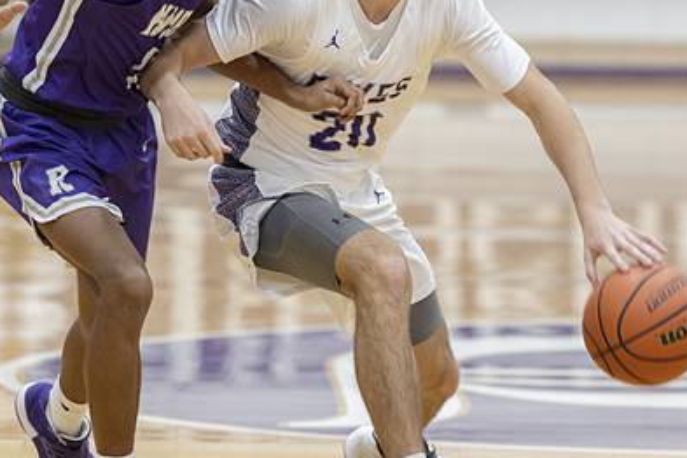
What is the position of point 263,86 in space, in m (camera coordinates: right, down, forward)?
(-0.19, -0.33, 10.03)

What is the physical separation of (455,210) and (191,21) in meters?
11.2

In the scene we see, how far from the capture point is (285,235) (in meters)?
9.95

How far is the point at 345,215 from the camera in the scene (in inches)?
393

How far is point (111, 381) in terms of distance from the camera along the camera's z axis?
9382 mm

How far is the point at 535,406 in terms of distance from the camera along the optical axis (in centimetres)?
1294

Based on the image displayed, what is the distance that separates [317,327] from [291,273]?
208 inches

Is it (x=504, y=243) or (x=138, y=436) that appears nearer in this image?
(x=138, y=436)

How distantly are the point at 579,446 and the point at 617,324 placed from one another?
2.13m

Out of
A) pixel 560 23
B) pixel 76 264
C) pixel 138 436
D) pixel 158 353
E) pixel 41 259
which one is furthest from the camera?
pixel 560 23

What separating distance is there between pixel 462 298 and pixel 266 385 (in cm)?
326

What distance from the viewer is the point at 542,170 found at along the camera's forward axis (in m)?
24.3

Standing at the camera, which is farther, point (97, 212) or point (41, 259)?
point (41, 259)

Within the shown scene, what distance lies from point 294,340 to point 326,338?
0.13 meters

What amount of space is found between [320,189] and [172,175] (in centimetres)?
1315

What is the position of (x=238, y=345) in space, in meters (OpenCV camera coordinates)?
(-0.35, 0.39, 14.61)

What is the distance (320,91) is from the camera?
996cm

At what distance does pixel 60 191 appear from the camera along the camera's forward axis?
958cm

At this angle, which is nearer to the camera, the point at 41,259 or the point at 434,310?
the point at 434,310

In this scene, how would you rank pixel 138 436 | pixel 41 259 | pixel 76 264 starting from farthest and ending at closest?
pixel 41 259 > pixel 138 436 > pixel 76 264

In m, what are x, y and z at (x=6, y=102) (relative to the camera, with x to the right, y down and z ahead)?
(-0.78, -0.29, 10.04)

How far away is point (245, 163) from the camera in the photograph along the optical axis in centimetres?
1043

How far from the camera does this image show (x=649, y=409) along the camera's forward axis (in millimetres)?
12892
